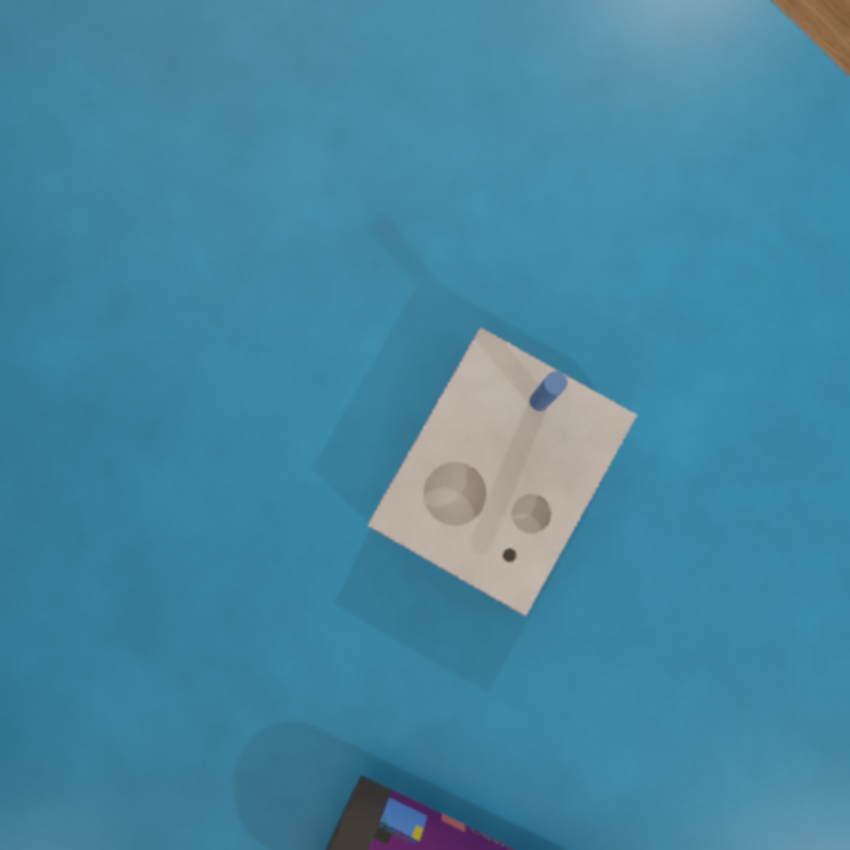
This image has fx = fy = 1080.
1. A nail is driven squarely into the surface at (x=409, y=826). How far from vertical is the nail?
52°
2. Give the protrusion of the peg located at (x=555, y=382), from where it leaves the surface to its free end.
7 cm
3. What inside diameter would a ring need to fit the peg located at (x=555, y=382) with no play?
1 cm
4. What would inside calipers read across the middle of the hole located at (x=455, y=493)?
3 cm
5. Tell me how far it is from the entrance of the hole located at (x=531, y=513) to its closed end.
1 cm
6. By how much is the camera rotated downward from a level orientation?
85°
